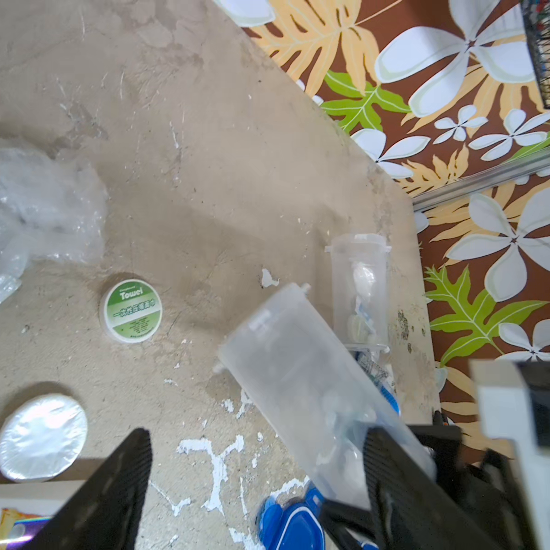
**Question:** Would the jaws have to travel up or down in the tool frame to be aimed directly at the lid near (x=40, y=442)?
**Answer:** Down.

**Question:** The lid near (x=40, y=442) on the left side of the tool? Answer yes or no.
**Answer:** Yes.

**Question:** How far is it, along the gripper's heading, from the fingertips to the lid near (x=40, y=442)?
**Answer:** 5.9 cm.

